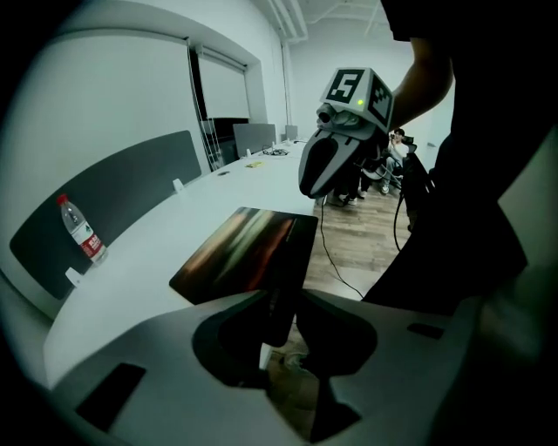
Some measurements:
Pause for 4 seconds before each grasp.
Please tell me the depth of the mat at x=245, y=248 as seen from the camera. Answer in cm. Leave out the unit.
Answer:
23.2
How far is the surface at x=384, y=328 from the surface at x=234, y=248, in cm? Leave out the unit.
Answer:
23.5
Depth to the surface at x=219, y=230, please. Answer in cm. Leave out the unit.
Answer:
27.8
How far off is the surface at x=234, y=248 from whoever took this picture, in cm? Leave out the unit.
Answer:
23.3
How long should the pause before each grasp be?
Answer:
4 seconds
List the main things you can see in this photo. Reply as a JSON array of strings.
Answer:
["white table", "dark mat with streaks of colour", "plastic bottle with a red cap", "grey divider panels", "hand-held gripper device with black-and-white markers", "person in dark clothes", "black cable", "wood-look floor", "window blinds"]
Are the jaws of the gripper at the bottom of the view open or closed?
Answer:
They look slightly open.
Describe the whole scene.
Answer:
A long white table with grey divider panels runs through a bright room, with a bottle and a dark, streaky mat on it. On the right, a person in dark clothes holds a device with black-and-white square markers on it. More people and equipment can be seen in the background.
